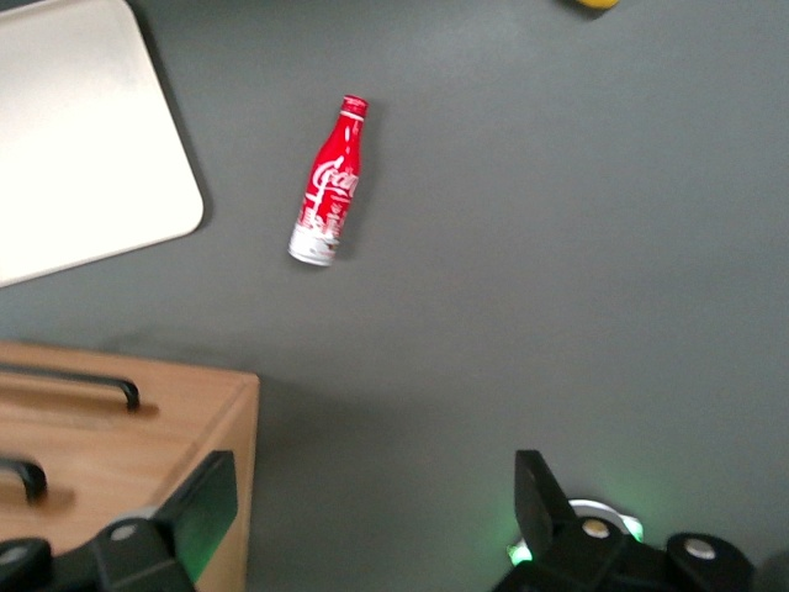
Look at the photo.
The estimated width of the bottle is 2.1 inches.
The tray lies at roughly 21.6 inches from the camera.
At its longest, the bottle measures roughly 7.5 inches.
